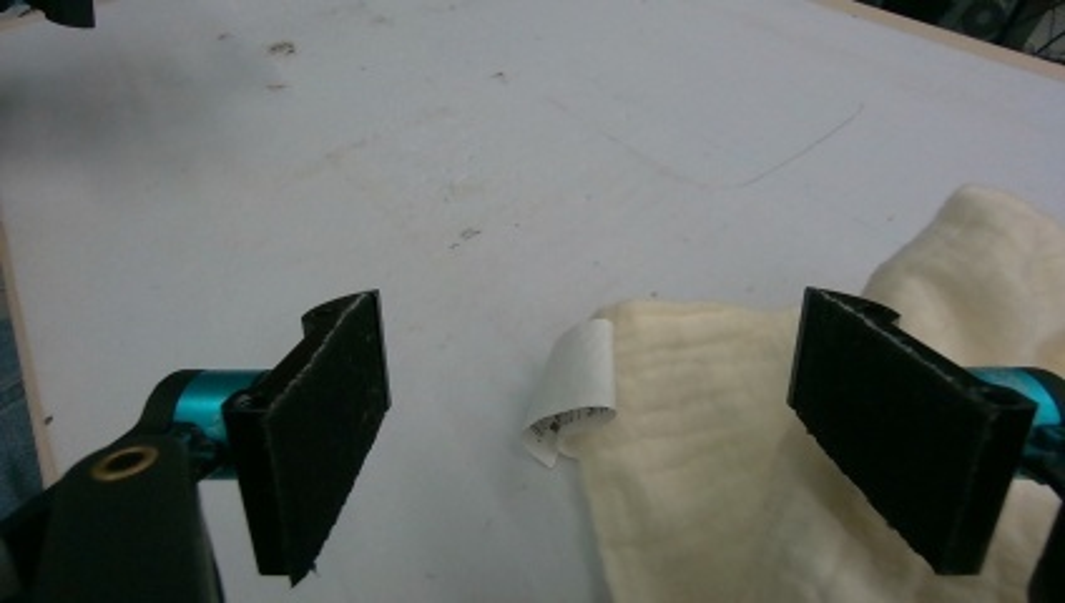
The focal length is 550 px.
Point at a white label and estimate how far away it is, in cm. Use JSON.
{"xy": [573, 388], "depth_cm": 16.2}
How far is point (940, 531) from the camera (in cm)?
6.8
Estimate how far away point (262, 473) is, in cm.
6.5
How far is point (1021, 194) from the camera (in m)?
0.25
